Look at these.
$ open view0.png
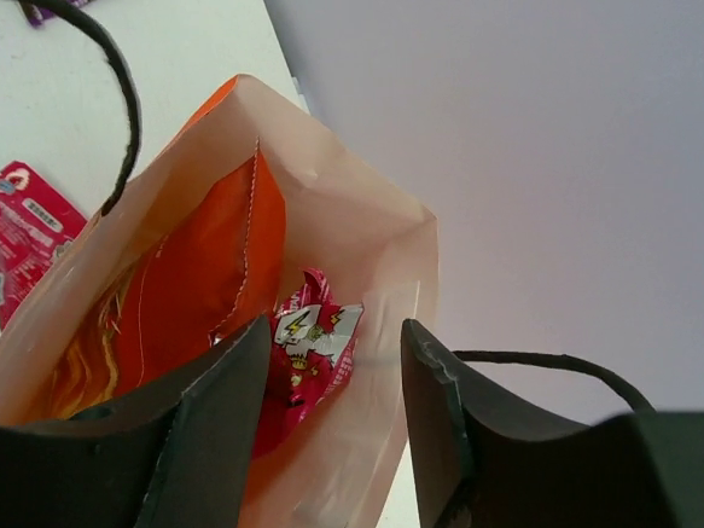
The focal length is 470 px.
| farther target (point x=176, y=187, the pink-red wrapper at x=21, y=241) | pink-red wrapper at x=21, y=241 |
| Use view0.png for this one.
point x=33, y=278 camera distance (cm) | 33.5 |
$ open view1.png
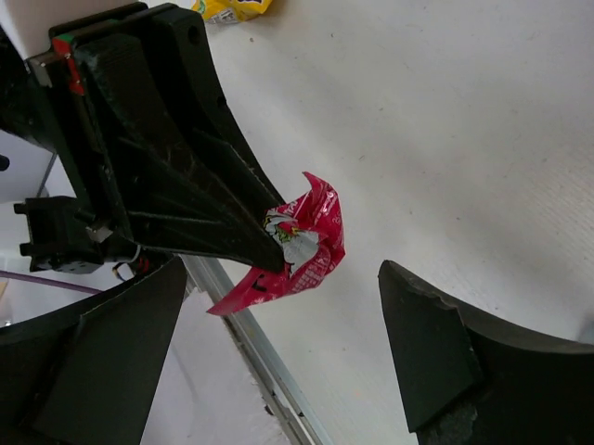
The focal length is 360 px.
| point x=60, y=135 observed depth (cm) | 14.4 |
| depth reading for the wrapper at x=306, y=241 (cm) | 17.2 |
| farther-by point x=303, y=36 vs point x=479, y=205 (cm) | 9.4 |
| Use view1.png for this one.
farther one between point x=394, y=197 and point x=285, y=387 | point x=285, y=387 |
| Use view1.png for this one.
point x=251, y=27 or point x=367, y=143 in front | point x=367, y=143 |
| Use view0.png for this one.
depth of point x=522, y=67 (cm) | 35.0 |
